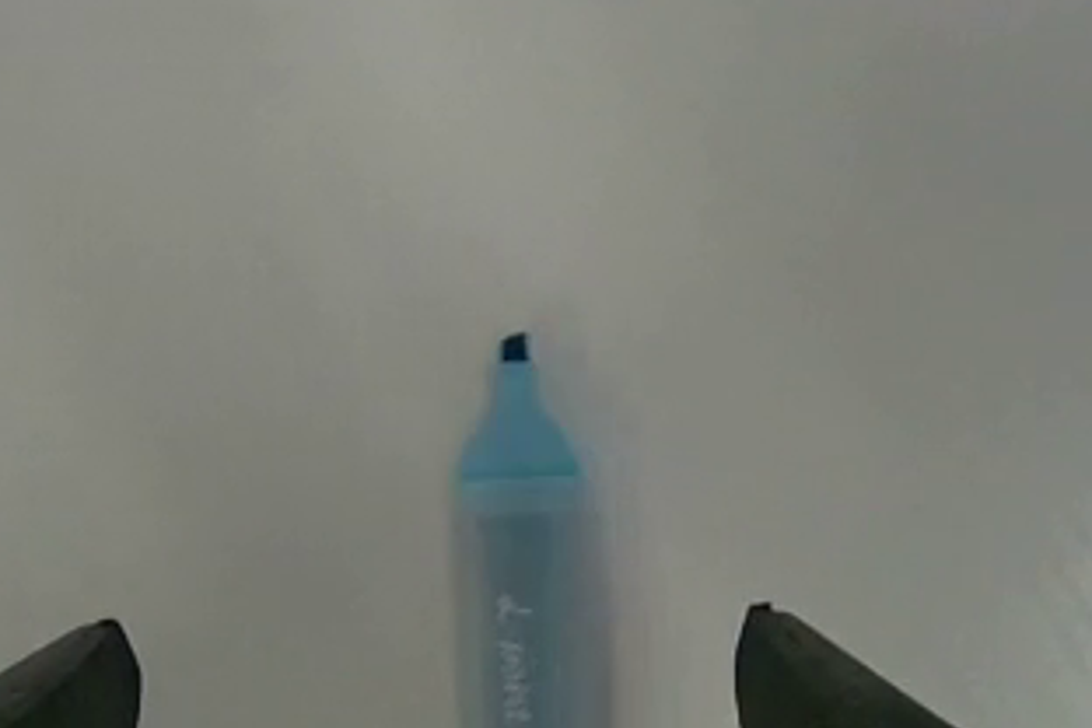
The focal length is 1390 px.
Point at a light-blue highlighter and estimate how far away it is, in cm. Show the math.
Pixel: (533, 701)
Opposite edges: (455, 646), (609, 641)
Size in the image = √((609 − 455)² + (646 − 641)²) = 154 px
Real size ≈ 2.7 cm
Depth = focal length × real size ÷ size in the image = 1390 × 2.7 ÷ 154 = 24.4 cm
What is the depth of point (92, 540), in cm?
26.0
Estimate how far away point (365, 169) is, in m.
0.253
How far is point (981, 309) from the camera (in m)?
0.225
